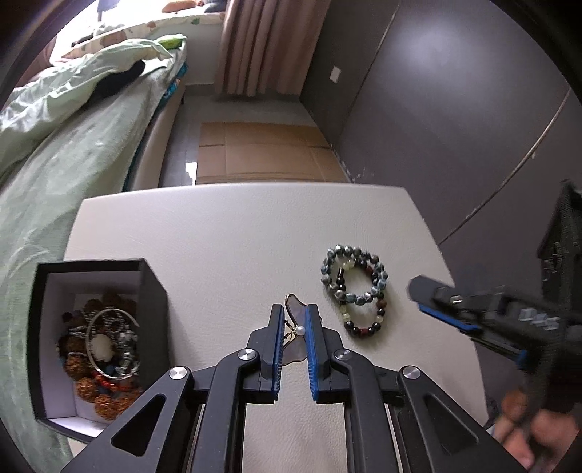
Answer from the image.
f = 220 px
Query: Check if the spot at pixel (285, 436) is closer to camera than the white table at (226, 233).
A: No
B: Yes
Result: B: Yes
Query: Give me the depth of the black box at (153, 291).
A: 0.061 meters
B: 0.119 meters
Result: B: 0.119 meters
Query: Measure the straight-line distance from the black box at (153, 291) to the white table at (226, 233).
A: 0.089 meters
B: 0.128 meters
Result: A: 0.089 meters
